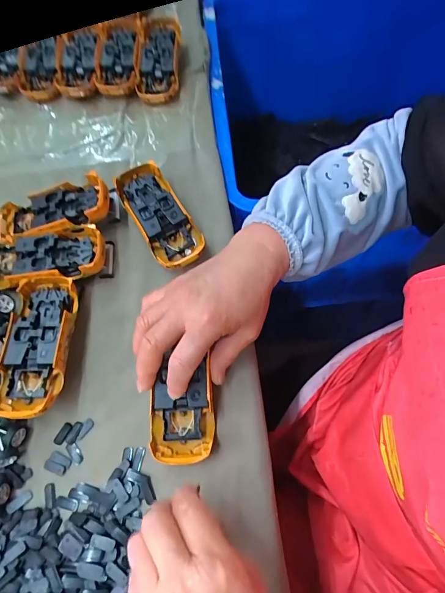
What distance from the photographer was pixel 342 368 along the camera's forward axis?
0.44 metres

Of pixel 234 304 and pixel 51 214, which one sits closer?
pixel 234 304

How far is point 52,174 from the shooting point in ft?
1.44

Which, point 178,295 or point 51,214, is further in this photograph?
point 51,214

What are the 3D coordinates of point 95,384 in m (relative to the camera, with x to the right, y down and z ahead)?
(-0.116, 0.080, 0.318)

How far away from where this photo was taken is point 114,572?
25.8cm

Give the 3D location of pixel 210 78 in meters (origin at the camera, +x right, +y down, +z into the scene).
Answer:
(-0.017, -0.313, 0.499)

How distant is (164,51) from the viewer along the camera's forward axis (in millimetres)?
475

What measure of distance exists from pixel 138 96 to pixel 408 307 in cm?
42.6

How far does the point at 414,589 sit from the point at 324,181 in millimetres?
389

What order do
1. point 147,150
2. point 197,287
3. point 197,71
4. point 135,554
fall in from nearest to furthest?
point 135,554, point 197,287, point 147,150, point 197,71

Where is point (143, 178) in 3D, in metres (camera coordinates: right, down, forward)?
(-0.088, -0.131, 0.387)

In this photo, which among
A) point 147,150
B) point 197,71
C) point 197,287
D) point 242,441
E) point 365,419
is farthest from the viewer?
point 197,71

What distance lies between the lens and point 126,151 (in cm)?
44.1

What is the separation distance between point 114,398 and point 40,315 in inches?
4.19

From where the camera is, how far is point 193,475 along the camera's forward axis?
288mm

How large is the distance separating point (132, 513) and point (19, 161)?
0.43 metres

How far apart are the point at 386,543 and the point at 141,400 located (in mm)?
270

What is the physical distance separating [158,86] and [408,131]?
32.9 centimetres

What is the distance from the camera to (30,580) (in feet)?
0.84

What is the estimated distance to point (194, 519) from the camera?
21.3cm

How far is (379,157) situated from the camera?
1.068ft

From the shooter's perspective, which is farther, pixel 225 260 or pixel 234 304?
pixel 225 260
